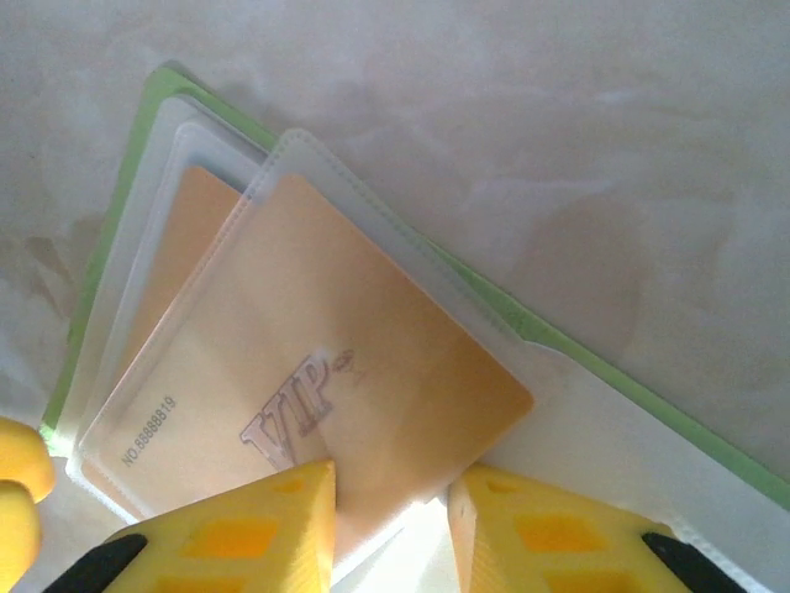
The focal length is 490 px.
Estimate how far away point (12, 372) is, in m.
0.13
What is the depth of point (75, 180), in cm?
10.8
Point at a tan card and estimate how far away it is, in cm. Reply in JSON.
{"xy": [311, 352], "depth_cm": 8.7}
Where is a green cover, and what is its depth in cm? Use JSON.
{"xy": [166, 83], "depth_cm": 9.3}
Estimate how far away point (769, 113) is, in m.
0.06
